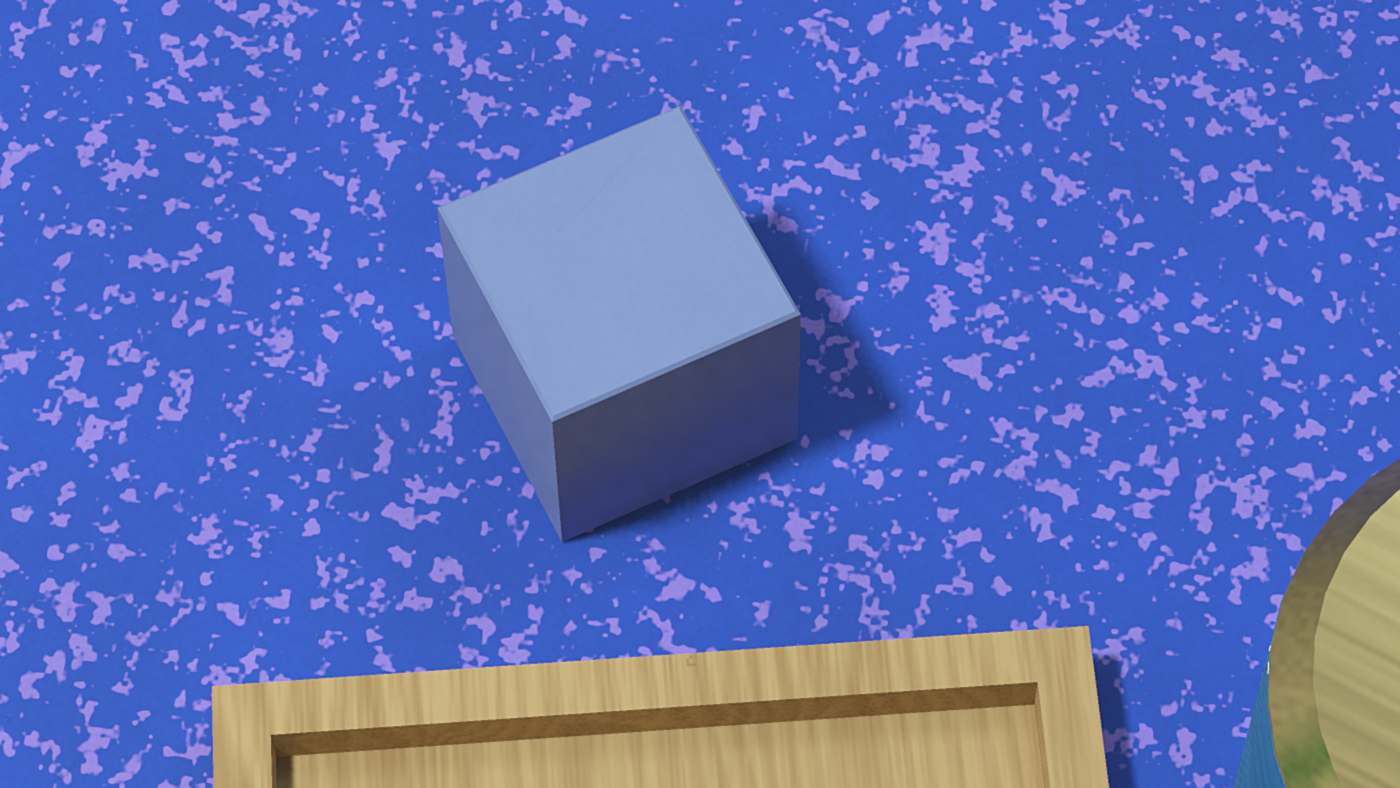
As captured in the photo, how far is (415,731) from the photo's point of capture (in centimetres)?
55.0

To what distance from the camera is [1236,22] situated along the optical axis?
2.001 ft

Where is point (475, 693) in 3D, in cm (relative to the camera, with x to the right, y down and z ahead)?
(-2.9, 3.8, 55.0)

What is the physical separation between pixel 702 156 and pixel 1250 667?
0.098 metres

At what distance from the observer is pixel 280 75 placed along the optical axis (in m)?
0.607

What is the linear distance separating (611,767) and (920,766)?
4.0cm

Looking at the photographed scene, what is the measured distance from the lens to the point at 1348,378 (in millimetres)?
583

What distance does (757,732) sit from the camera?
0.555 metres

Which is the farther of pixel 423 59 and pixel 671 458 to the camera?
pixel 423 59

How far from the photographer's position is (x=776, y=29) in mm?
610

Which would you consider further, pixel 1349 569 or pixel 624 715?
pixel 624 715

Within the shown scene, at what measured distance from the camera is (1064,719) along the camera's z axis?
21.57 inches

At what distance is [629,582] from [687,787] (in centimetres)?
3.2

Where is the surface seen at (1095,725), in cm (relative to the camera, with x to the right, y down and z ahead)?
(5.0, 4.2, 54.7)

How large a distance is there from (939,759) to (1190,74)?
0.371 ft

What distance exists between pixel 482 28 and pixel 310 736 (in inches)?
4.54

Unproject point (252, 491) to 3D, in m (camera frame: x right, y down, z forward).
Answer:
(-0.060, 0.013, 0.576)

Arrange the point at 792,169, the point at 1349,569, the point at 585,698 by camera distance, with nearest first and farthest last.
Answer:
the point at 1349,569, the point at 585,698, the point at 792,169

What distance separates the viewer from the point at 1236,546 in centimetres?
57.1

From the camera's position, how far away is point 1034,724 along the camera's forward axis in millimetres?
555

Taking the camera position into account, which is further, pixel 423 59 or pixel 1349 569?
pixel 423 59

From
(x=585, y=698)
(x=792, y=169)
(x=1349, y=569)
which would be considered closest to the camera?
(x=1349, y=569)

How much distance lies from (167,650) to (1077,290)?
0.438ft
